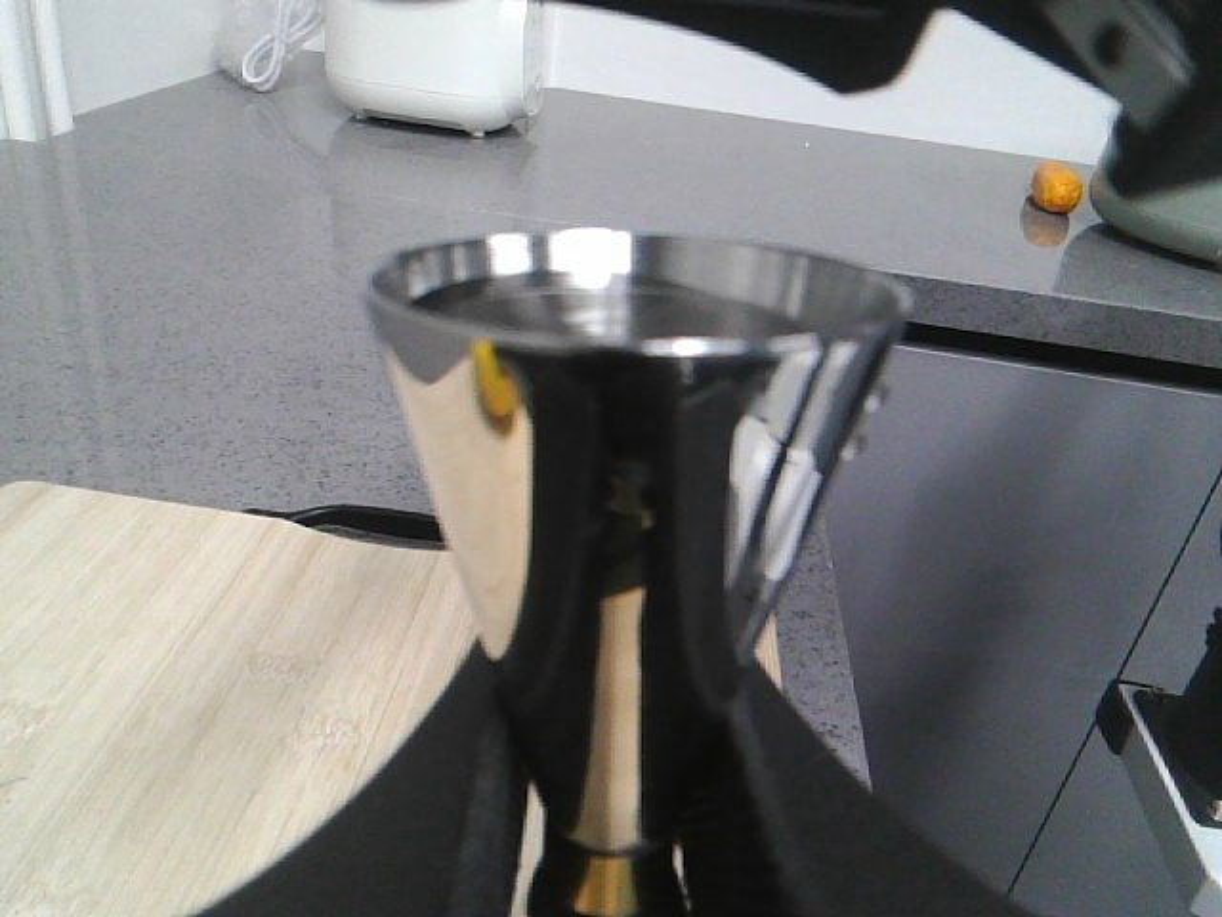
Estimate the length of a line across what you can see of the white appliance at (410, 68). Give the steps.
Real size ≈ 21.5 cm
Edges: (325, 68), (543, 68)
Size in pixels = 543 − 325 = 218 px
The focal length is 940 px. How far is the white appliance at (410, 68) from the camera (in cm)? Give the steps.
Distance = focal length × real size ÷ size in pixels = 940 × 21.5 ÷ 218 = 92.7 cm
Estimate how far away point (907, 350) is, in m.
0.78
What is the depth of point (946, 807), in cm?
101.9
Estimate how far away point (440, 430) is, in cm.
7.3
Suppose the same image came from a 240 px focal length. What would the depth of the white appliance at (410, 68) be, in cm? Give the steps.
Distance = focal length × real size ÷ size in pixels = 240 × 21.5 ÷ 218 = 23.7 cm
